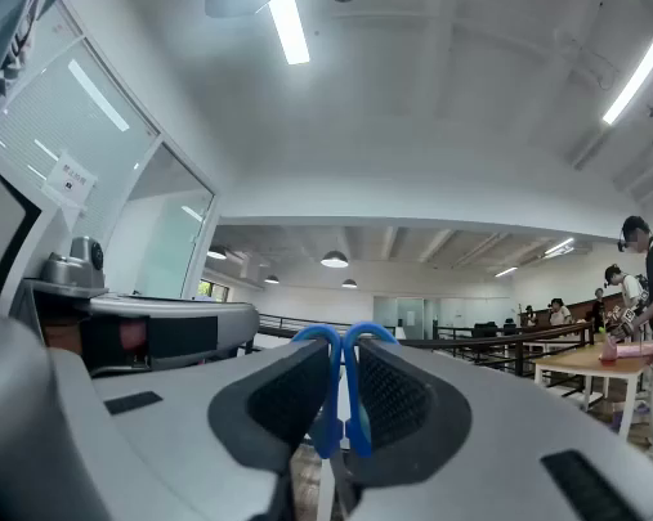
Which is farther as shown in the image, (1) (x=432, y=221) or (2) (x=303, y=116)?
(2) (x=303, y=116)

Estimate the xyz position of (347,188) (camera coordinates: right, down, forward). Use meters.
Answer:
(0.217, -0.787, 2.022)

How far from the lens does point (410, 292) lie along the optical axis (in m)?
6.685

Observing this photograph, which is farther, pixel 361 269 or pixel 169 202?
pixel 361 269

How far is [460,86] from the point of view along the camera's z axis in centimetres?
149.3

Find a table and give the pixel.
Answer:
[589, 363]

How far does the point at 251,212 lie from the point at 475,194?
2.558 m

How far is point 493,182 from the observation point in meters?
1.710

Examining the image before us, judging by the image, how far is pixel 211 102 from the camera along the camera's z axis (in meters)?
1.802

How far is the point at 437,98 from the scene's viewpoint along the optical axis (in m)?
1.737

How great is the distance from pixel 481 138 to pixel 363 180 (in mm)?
1916

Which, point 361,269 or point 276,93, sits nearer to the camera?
point 276,93

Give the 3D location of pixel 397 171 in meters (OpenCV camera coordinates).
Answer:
(0.794, -1.009, 1.976)

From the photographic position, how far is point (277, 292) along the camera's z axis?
24.744ft

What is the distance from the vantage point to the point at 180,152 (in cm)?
151.5

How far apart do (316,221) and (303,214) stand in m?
0.164

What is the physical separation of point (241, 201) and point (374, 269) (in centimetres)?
575.8

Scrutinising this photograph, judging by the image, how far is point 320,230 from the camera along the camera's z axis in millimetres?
5448
